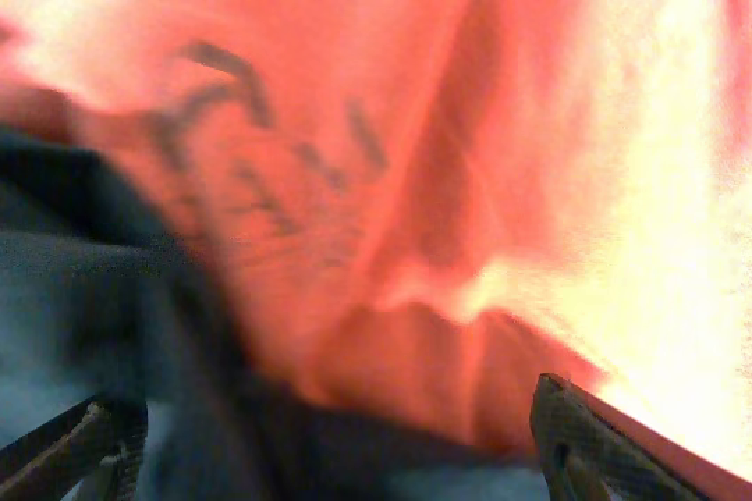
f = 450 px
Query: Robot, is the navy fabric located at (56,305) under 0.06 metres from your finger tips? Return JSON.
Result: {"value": false}
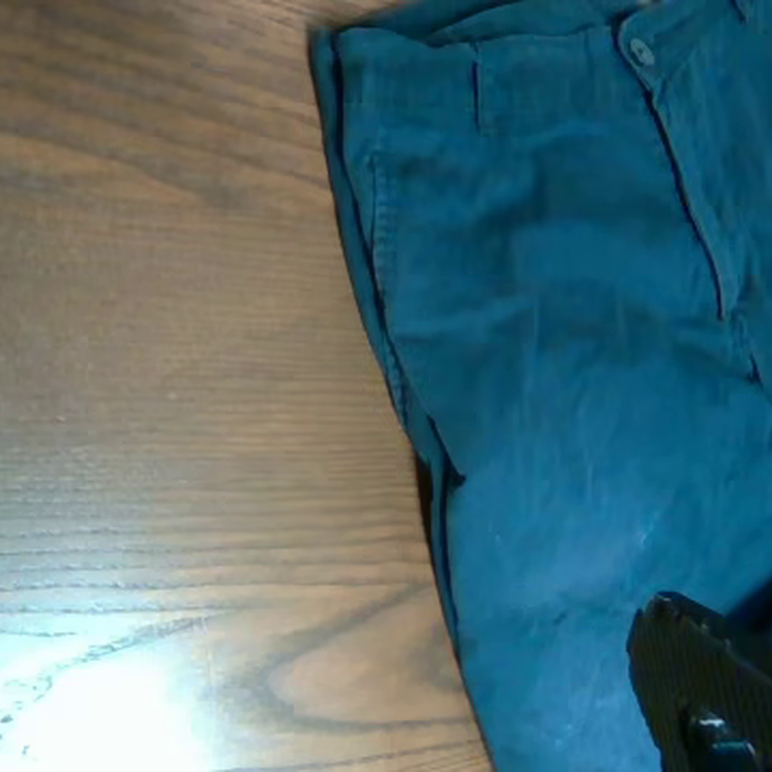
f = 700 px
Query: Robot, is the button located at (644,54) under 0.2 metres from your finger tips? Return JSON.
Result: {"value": false}
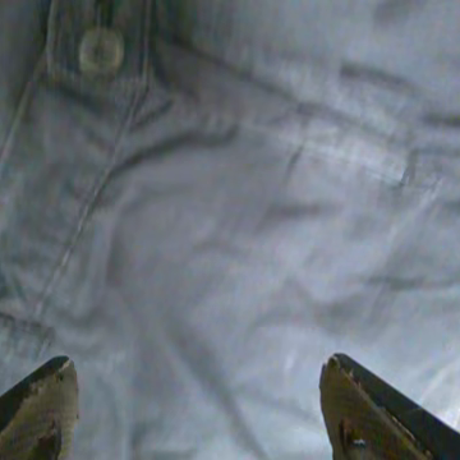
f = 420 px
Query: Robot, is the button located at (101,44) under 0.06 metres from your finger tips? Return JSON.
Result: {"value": false}
